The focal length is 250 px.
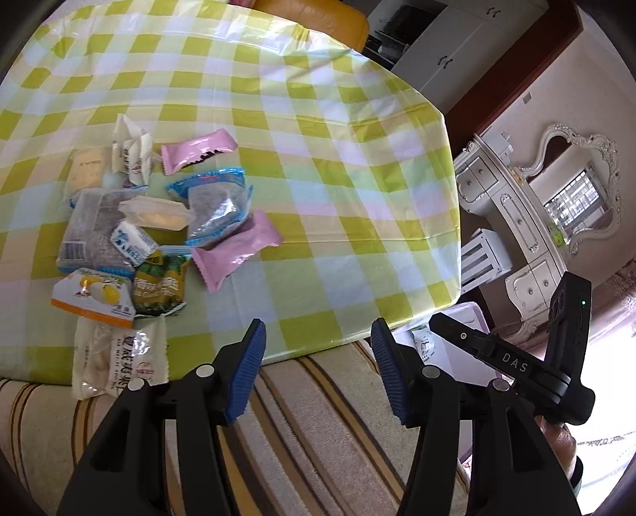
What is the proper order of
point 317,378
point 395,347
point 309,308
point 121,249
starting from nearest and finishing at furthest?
point 395,347 < point 121,249 < point 317,378 < point 309,308

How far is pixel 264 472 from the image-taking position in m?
0.093

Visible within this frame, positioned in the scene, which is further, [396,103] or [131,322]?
[396,103]

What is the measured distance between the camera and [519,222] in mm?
1003

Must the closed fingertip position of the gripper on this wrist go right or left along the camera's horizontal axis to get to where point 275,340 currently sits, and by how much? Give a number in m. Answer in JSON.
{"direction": "left", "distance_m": 0.034}

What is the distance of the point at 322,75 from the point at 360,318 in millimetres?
496

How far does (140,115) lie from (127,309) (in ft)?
0.946

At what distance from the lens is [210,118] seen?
28.1 cm

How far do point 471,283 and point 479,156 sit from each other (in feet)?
2.499

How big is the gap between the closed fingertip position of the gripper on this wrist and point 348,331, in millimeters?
103

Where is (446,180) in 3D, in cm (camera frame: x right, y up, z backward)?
(21.9, 14.4, -36.5)

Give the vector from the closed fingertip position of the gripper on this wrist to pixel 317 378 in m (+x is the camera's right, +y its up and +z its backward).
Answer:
(-0.001, -0.051, -0.039)

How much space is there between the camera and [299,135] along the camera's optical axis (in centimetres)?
35.3

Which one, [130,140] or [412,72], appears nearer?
[130,140]

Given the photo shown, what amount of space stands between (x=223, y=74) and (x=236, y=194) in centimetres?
34.6

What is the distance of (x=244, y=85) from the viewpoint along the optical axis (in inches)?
13.70

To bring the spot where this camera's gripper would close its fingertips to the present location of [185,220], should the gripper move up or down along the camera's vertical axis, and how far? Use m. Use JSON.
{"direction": "up", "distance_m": 0.066}

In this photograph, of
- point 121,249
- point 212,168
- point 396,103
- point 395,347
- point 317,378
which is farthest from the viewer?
point 396,103

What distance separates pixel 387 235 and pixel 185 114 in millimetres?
339

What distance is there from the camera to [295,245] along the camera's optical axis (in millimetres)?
244

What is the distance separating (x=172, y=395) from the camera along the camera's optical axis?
0.204ft

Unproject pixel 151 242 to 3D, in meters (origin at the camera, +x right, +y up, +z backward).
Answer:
(-0.119, 0.016, -0.144)

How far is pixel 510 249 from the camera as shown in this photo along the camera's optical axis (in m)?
1.191

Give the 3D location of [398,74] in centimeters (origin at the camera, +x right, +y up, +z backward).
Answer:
(73.3, 174.9, -166.3)

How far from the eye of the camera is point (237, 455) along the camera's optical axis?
0.321 ft

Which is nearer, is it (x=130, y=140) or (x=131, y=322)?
(x=131, y=322)

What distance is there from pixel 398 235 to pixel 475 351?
22.8 centimetres
